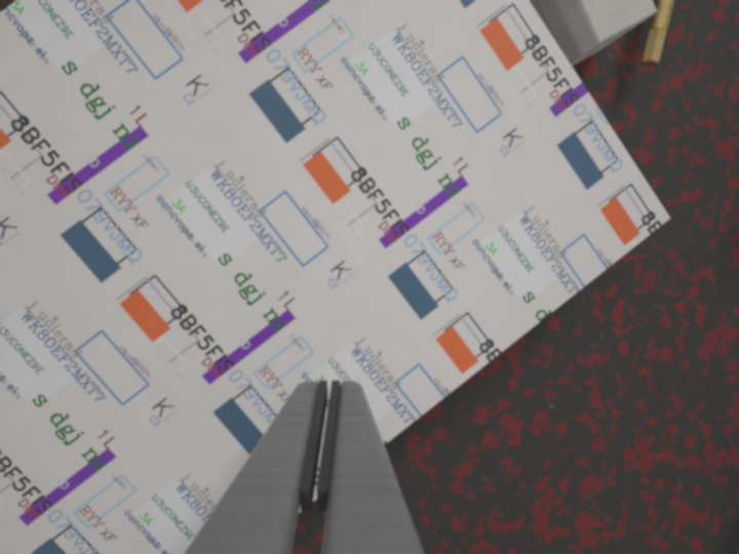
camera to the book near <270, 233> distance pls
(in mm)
118 millimeters.
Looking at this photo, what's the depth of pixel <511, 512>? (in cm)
16.1 centimeters.
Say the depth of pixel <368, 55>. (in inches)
4.6 inches.
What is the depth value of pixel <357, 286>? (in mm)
122 millimeters.
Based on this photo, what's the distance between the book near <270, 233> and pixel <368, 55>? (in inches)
2.0 inches.
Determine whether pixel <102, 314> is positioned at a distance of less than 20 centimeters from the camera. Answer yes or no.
Yes.
